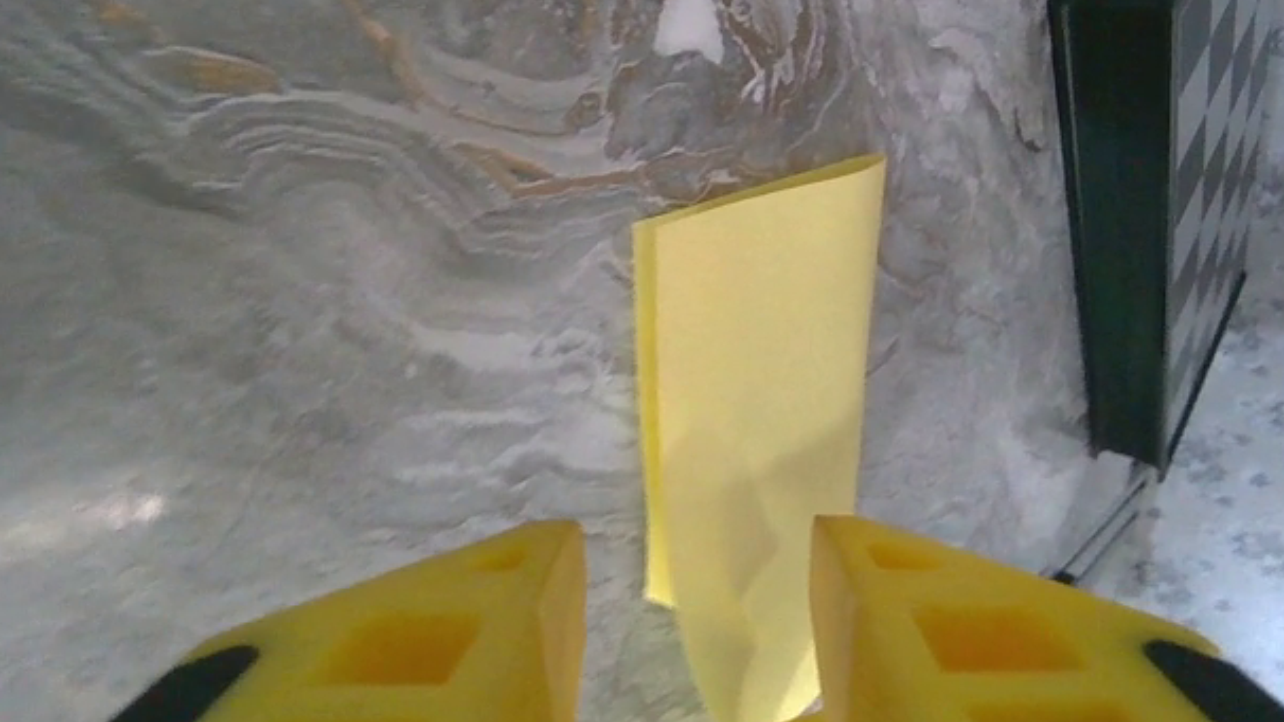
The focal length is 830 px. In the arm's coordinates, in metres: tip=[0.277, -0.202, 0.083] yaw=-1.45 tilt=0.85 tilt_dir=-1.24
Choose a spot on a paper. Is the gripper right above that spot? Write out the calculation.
Paper: pixel (753, 280)
Where the gripper would land: (378, 382)
Gap right in the picture ≈ 0.098 m
Gap up in the picture ≈ -0.006 m (as if seen from straight overhead; perspective puts the point's pixel above the landing spot)
Picture right, in the arm's axes = (cos(yaw), sin(yaw)) = (cos(-1.45), sin(-1.45)) = (0.121, -0.993)
Picture up, in the arm's axes = (-sin(yaw), cos(yaw)) = (0.993, 0.121)
Move = gap right × picture right + gap up × picture up = 0.098 × (0.121, -0.993) + (-0.006) × (0.993, 0.121) = (0.006, -0.098) m
Target = tip + move = (0.277, -0.202) + (0.006, -0.098) = (0.283, -0.300) m
Distance to move = √(0.006² + (-0.098)²) = 0.098 m
Lined up (within 0.02 m)? 0.098 ≥ 0.02, so no
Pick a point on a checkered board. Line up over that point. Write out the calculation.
Checkered board: pixel (1164, 7)
Where the gripper would land: (378, 382)
Gap right in the picture ≈ 0.285 m
Gap up in the picture ≈ 0.060 m
Picture right, in the arm's axes = (cos(yaw), sin(yaw)) = (cos(-1.45), sin(-1.45)) = (0.121, -0.993)
Picture up, in the arm's axes = (-sin(yaw), cos(yaw)) = (0.993, 0.121)
Move = gap right × picture right + gap up × picture up = 0.285 × (0.121, -0.993) + 0.060 × (0.993, 0.121) = (0.094, -0.276) m
Target = tip + move = (0.277, -0.202) + (0.094, -0.276) = (0.371, -0.478) m
Distance to move = √(0.094² + (-0.276)²) = 0.292 m
Lined up before the move (within 0.02 m)? 0.292 ≥ 0.02, so no
